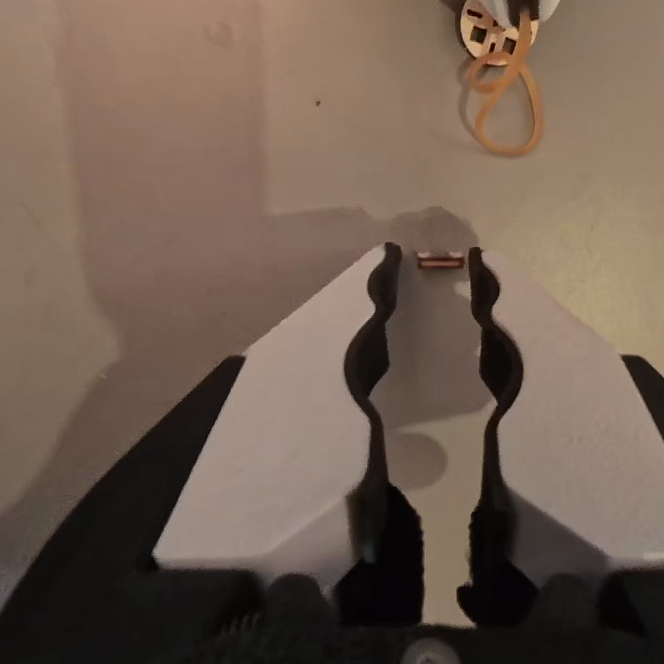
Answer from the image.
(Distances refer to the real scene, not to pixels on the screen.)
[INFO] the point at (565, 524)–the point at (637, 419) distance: 0.024 m
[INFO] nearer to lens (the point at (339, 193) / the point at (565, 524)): the point at (565, 524)
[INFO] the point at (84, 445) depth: 0.191 m
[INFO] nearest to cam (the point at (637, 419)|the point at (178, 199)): the point at (637, 419)
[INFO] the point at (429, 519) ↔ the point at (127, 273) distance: 0.125 m
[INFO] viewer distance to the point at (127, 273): 0.172 m
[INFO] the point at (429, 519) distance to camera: 0.184 m
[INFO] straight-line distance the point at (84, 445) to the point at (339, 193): 0.115 m
